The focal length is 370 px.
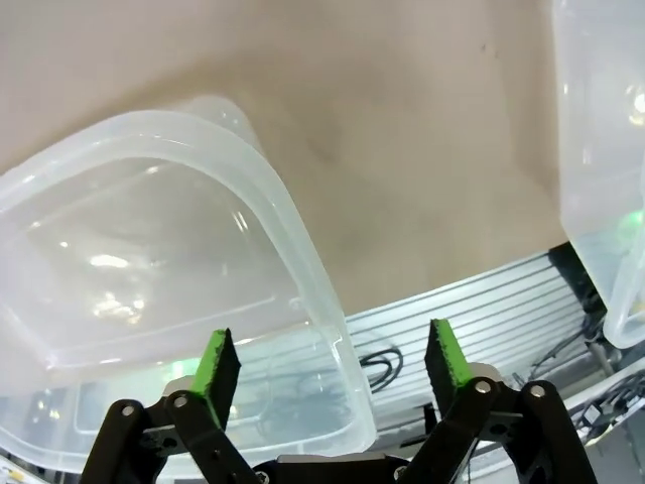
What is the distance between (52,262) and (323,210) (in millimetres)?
189

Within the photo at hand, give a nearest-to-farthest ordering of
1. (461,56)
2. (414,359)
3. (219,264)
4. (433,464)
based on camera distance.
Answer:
(433,464) < (461,56) < (219,264) < (414,359)

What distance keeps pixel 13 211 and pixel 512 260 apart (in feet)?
1.139

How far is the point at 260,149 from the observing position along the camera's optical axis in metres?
0.176

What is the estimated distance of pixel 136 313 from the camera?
0.240 metres

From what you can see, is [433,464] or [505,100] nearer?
[433,464]

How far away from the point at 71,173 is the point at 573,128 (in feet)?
0.975

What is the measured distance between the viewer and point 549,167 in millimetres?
195

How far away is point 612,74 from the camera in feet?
0.505

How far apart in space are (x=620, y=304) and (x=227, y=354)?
18.8 cm

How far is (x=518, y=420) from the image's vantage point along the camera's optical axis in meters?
0.089

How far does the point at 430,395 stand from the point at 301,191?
0.593 meters

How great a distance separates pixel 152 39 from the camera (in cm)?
13.4

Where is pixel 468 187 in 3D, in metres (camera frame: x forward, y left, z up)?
(0.201, -0.085, 0.037)

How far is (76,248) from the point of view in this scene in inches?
7.87

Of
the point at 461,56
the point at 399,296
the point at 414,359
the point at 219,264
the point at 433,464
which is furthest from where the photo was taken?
the point at 414,359

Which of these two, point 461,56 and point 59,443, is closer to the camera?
point 461,56

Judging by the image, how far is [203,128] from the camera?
165 millimetres

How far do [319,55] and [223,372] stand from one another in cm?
13.8

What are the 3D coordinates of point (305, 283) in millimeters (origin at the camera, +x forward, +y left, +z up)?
(230, 11, -21)

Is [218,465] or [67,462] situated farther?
[67,462]

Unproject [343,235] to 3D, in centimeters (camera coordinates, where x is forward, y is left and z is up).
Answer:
(21.4, -1.2, 0.8)

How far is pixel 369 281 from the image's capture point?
240 mm
